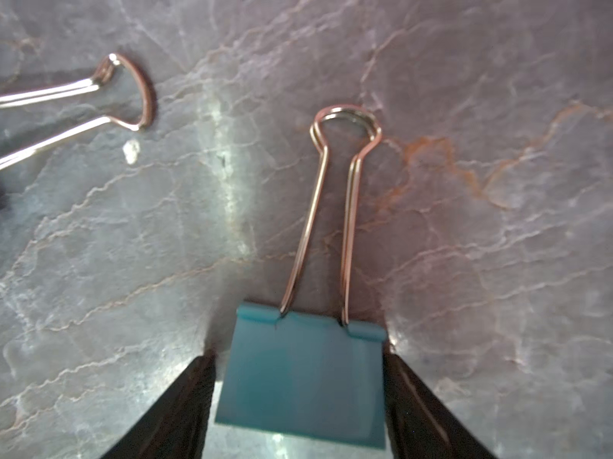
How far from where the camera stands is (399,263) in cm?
9.3

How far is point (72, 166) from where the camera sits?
0.083 m

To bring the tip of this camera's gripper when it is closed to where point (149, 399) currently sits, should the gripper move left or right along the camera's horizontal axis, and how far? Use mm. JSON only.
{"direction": "left", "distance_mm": 57}

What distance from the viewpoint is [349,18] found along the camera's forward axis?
0.079m

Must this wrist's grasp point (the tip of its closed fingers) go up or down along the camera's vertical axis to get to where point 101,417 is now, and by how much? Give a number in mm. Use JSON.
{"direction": "down", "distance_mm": 21}

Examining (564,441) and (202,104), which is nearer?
(202,104)

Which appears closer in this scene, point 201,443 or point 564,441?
point 201,443

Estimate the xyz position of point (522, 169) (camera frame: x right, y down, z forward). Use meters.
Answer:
(0.071, -0.019, 0.089)

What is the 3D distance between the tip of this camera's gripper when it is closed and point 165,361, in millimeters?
50

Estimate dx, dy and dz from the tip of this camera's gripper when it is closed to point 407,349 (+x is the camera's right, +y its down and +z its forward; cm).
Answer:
(4.2, -0.8, 0.3)

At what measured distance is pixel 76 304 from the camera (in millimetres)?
91

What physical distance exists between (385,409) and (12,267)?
0.139 m

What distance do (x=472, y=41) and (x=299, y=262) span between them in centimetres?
8.5

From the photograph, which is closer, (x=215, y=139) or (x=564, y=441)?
(x=215, y=139)

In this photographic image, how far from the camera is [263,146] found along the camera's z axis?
0.085 m

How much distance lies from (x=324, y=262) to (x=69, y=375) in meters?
0.108

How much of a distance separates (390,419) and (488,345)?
46mm

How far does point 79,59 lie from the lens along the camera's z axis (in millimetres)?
78

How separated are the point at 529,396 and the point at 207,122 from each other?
0.495 feet

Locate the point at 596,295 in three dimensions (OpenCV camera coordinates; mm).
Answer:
(103, 22, 98)

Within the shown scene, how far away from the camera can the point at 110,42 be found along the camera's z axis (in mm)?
77

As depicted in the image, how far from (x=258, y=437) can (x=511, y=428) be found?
100mm

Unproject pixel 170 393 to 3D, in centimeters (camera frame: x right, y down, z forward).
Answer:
(-3.8, 4.3, 7.1)

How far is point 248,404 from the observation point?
79mm

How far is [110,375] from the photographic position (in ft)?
0.318
